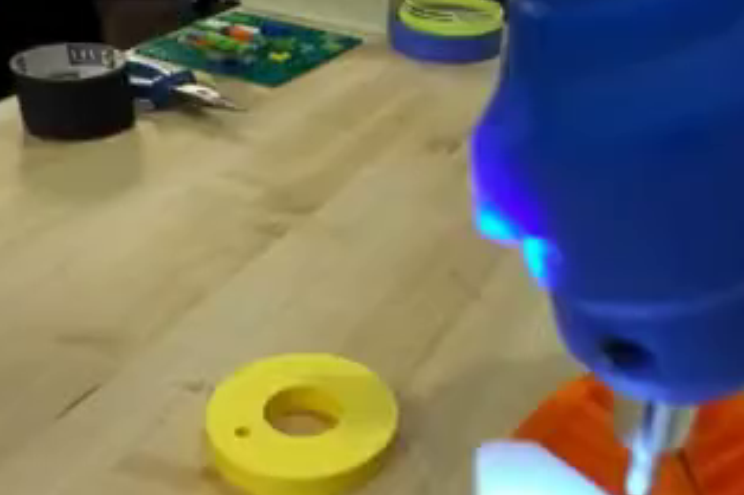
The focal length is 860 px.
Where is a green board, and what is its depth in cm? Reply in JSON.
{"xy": [249, 48], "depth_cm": 85.1}
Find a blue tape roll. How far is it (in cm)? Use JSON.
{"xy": [446, 46], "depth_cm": 85.7}
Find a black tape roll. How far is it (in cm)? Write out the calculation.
Location: (74, 91)
Opposite edges: (16, 98), (129, 84)
Apparent span = sqrt((129 - 16)^2 + (98 - 84)^2) = 114 px
True span ≈ 8.3 cm
Distance = focal length * true span / apparent span = 860 * 8.3 / 114 = 62.6 cm
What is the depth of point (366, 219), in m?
0.592
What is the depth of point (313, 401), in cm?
42.1
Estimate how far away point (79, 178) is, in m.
0.614
